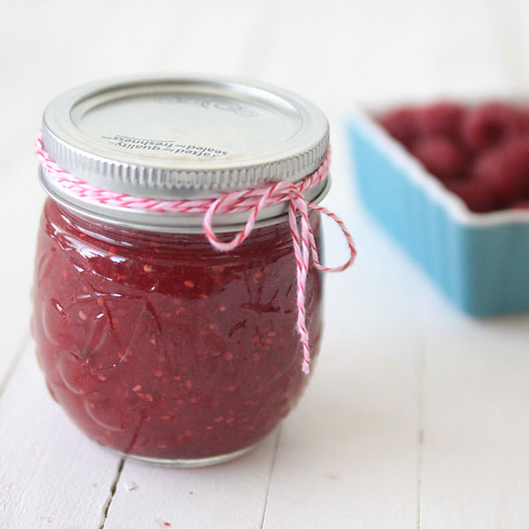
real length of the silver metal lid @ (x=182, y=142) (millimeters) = 68
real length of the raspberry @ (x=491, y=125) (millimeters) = 23
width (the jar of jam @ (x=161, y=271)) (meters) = 0.067
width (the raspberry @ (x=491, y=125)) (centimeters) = 1.6
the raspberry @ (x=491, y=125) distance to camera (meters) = 0.451
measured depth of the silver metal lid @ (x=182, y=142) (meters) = 0.294
